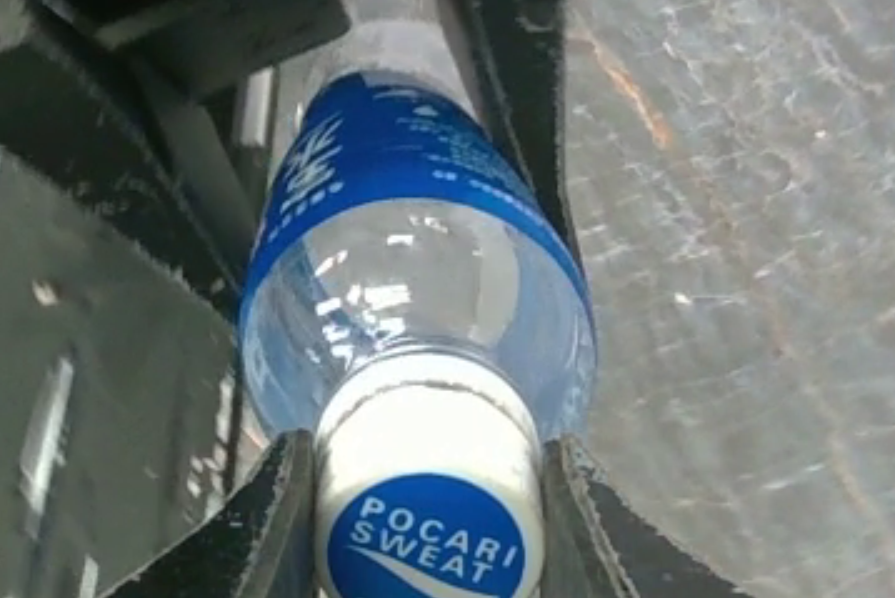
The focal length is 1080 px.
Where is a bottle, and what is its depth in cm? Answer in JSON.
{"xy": [418, 351], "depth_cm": 14.4}
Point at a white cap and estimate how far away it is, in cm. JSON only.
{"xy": [426, 546], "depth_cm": 12.8}
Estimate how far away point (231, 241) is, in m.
0.20
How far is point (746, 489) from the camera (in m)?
0.35
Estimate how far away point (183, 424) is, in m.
0.38
